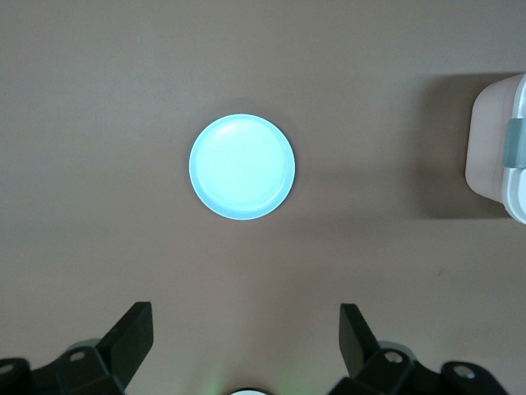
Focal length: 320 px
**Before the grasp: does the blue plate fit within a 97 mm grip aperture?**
No

